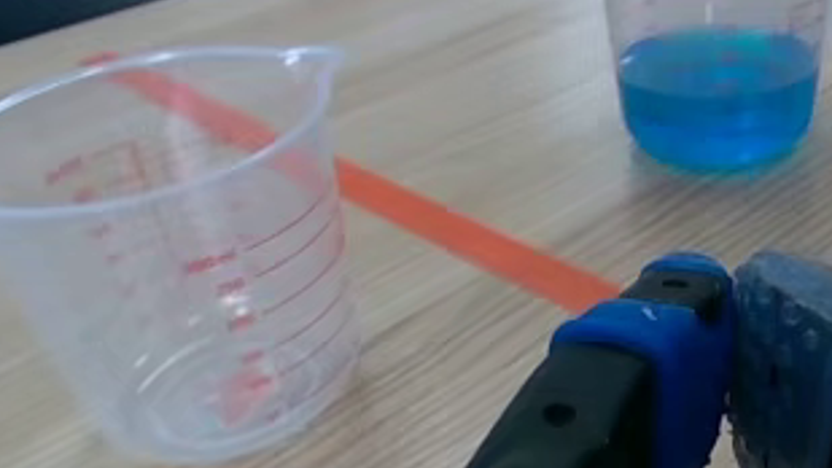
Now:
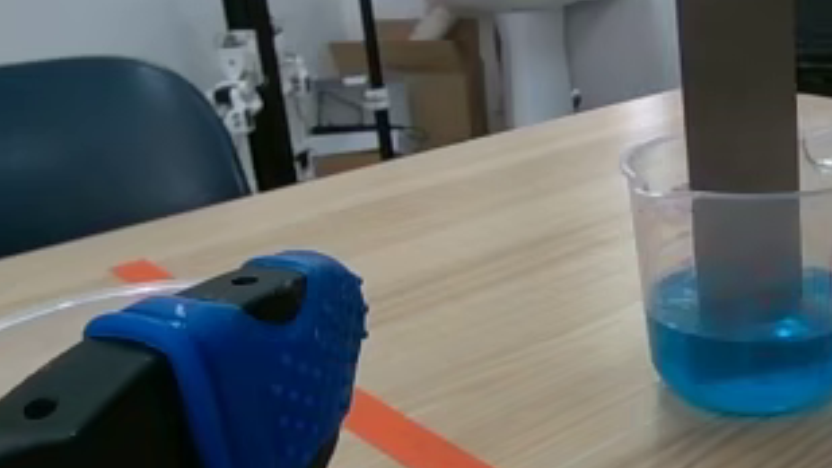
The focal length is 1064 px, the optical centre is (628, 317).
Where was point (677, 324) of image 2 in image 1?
[647, 84]
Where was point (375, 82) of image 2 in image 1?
out of view
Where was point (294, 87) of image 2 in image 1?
out of view
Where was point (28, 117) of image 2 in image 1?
out of view
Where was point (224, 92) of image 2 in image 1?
out of view
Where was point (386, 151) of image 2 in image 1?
out of view
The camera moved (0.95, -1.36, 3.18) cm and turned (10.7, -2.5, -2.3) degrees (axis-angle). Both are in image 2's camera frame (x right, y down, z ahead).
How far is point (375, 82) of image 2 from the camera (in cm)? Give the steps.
In image 1: out of view, so can't triangulate
Estimated depth ~ 181.1 cm
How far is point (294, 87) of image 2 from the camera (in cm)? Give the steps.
In image 1: out of view, so can't triangulate
Estimated depth ~ 205.4 cm
